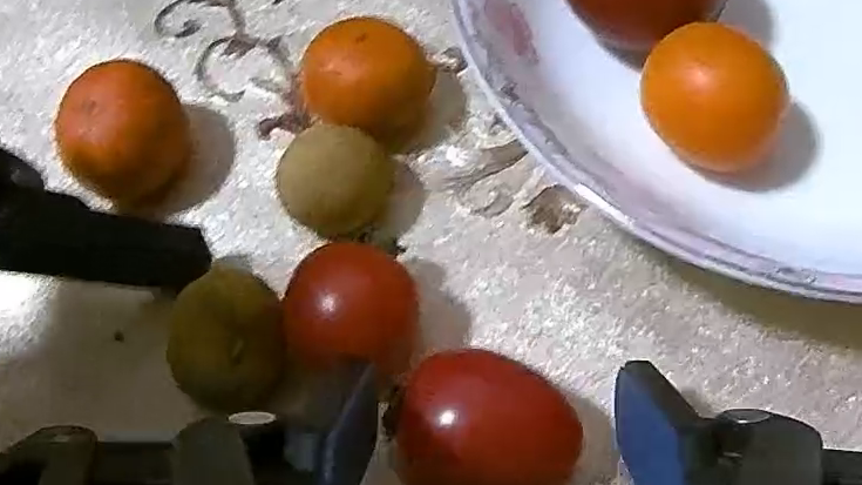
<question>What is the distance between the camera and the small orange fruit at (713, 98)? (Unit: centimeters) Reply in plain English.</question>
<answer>The small orange fruit at (713, 98) sits 17.7 centimetres from the camera.</answer>
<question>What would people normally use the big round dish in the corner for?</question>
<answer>Serving or holding food</answer>
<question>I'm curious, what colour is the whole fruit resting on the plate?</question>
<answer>It is orange.</answer>
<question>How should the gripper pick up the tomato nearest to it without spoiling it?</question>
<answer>Close the jaws slowly and squeeze gently so the skin doesn't split or bruise.</answer>
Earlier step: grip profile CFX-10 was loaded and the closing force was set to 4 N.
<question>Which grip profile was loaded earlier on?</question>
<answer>CFX-10</answer>
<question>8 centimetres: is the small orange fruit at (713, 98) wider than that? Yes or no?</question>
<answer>No.</answer>
